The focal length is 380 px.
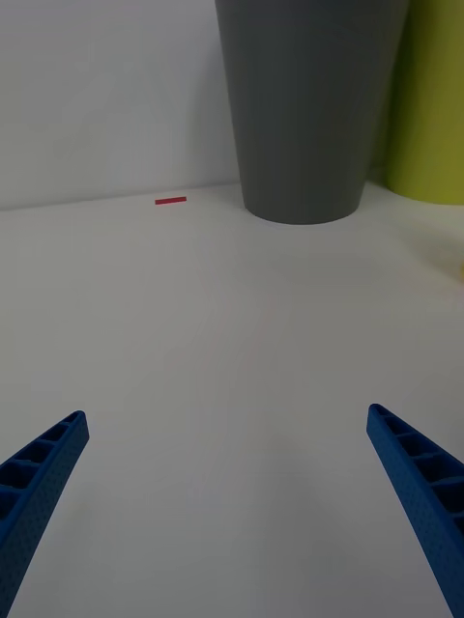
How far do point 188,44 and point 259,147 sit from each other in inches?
7.52

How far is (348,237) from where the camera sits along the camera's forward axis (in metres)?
0.431

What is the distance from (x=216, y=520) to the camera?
0.625ft

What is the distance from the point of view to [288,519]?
7.42 inches

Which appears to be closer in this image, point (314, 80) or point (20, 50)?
point (314, 80)

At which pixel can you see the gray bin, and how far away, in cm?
[304,107], 36.9 cm

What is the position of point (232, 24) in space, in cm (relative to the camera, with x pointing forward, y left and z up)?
(34.7, -0.2, 26.5)

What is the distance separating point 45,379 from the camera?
27.5 cm

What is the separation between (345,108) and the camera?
376 mm

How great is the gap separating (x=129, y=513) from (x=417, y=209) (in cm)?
47.9

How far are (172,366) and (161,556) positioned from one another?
0.127 metres

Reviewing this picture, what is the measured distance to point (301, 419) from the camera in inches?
9.31

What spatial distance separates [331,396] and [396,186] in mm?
400

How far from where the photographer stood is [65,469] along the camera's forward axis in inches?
4.92

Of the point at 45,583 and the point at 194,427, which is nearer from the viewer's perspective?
the point at 45,583

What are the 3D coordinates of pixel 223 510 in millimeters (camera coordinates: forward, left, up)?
(195, 4, -103)

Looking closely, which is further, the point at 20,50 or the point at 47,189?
the point at 47,189

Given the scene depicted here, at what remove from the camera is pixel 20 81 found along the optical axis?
470mm
